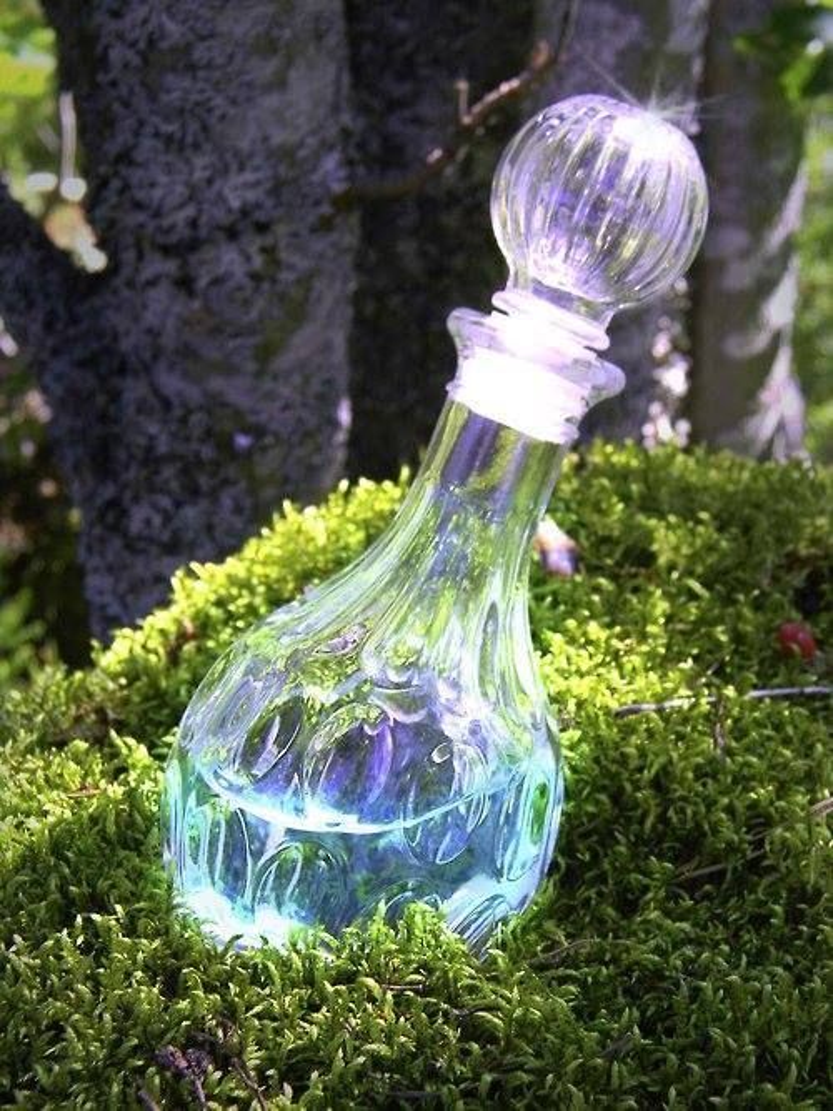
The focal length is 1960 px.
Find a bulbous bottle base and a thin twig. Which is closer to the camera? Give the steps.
Bulbous bottle base: at (355, 861), depth ≈ 40.7 cm
Thin twig: at (465, 122), depth ≈ 63.6 cm
Comparison: 40.7 < 63.6
Closer to the camera: bulbous bottle base
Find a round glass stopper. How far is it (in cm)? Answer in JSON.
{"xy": [598, 205], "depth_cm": 40.8}
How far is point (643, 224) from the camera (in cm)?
41.0
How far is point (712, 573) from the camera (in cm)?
53.8
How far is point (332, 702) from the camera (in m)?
0.414
